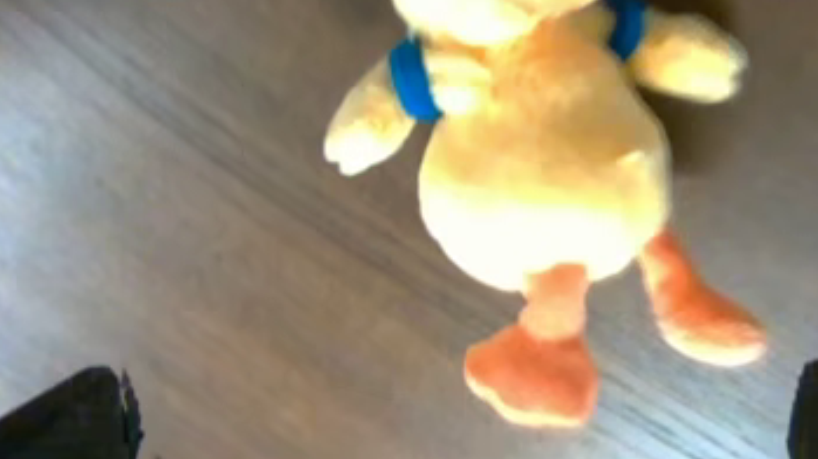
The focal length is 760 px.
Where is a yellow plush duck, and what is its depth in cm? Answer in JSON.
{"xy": [521, 62], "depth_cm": 18.0}
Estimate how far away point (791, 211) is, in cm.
23.2
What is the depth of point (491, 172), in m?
0.18
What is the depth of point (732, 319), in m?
0.19
